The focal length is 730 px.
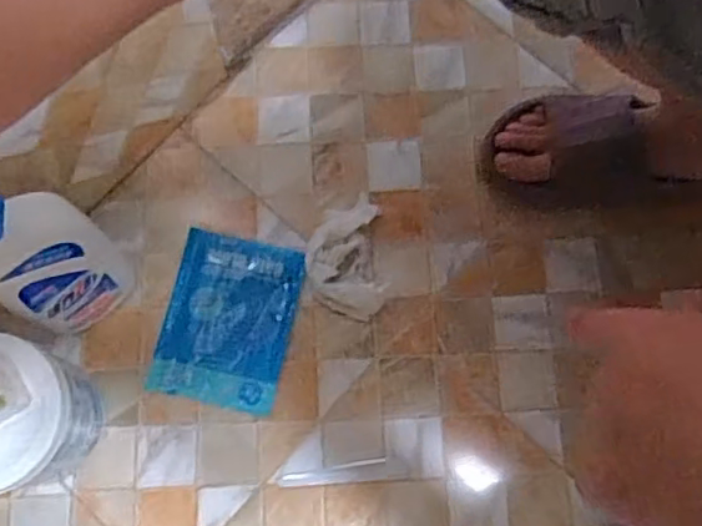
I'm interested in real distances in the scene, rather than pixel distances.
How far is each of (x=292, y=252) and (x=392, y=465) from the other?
210mm

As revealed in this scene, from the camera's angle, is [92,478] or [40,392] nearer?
[40,392]

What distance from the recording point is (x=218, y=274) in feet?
2.181

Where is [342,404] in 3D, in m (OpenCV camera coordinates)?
(-0.008, 0.125, 0.645)

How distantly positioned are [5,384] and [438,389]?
1.153ft

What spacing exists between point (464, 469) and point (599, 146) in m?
0.311

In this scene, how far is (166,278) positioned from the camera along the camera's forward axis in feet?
2.214

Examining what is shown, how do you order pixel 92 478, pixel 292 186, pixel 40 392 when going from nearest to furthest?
pixel 40 392 → pixel 92 478 → pixel 292 186

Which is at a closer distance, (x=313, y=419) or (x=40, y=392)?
(x=40, y=392)

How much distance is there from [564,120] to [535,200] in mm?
81

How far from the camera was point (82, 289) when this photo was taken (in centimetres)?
59.3

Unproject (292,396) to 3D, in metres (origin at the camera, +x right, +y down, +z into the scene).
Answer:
(-0.052, 0.118, 0.643)

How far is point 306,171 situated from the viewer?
0.700 m

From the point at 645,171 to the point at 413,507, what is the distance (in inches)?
14.37

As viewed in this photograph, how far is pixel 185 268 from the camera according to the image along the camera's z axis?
2.186 feet

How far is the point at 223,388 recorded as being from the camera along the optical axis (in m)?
0.642

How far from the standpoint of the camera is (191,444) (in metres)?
0.632

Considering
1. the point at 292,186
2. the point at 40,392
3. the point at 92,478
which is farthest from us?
the point at 292,186

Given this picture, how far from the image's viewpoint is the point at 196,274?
2.183ft

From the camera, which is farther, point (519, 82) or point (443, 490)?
point (519, 82)

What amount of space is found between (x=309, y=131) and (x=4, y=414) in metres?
0.368

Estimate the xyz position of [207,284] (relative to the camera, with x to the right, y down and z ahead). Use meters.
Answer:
(-0.130, 0.020, 0.663)

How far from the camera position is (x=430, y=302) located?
669 mm
